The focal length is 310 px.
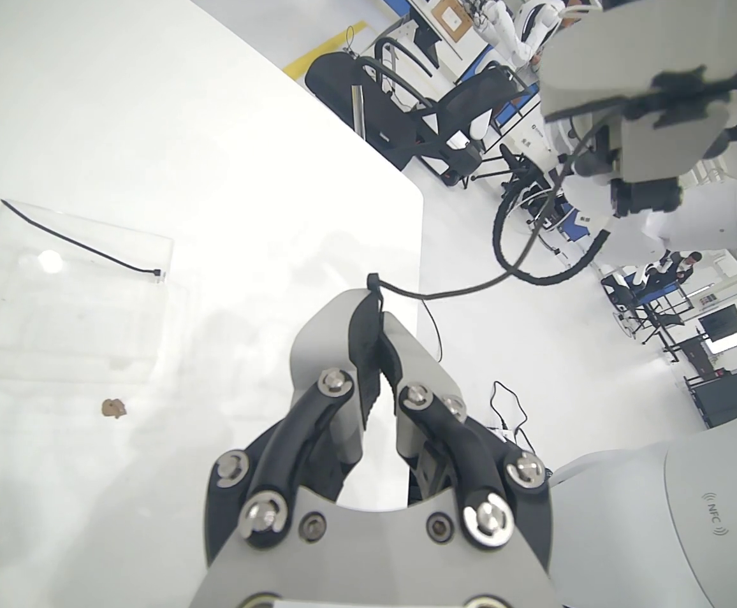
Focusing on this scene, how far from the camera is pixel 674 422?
135.04 inches

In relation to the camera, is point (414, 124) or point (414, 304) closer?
point (414, 304)

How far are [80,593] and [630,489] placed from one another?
479mm

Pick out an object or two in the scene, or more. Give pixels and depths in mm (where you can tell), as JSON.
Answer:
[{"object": "thin black zip tie", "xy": [407, 291]}, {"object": "white table", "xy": [217, 136], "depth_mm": 356}]

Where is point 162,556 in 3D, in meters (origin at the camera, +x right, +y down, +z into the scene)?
(-0.116, 0.141, 0.158)

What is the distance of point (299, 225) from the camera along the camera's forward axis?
0.365m

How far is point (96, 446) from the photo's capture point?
0.169m

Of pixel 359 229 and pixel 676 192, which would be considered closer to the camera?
pixel 676 192

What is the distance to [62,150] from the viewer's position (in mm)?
240

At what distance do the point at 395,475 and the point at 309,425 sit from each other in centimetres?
21.9

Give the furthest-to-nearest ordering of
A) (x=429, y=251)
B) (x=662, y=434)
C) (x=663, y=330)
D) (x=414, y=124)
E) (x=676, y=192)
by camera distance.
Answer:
(x=663, y=330) > (x=662, y=434) > (x=429, y=251) > (x=414, y=124) > (x=676, y=192)

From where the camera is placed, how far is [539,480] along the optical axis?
6.8 cm

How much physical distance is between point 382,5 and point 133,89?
5495mm

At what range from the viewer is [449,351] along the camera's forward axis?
1755 millimetres

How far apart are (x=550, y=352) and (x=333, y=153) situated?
8.476 feet

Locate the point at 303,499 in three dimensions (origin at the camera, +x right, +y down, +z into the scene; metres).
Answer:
(-0.014, 0.042, 0.064)

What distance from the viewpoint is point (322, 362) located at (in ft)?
0.326

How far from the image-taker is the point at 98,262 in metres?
0.219
